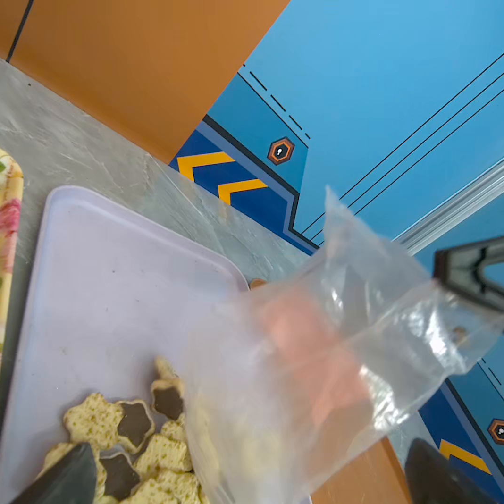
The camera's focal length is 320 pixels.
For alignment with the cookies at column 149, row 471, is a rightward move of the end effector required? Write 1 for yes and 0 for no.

0

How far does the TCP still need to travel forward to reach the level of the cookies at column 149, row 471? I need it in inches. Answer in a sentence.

The axial distance from the jaws to the cookies at column 149, row 471 is 2.1 in.

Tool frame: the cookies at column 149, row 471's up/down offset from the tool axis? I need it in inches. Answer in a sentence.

In the gripper frame, the vertical correction needed to align with the cookies at column 149, row 471 is 3.4 in down.

